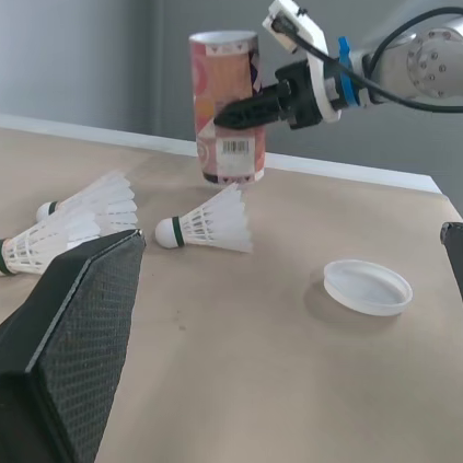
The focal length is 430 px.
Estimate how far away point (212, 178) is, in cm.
47.2
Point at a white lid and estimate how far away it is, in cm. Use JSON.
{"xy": [368, 288], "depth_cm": 33.5}
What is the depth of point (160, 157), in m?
0.596
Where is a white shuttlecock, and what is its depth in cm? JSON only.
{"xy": [217, 223], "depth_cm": 36.4}
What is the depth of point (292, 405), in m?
0.227
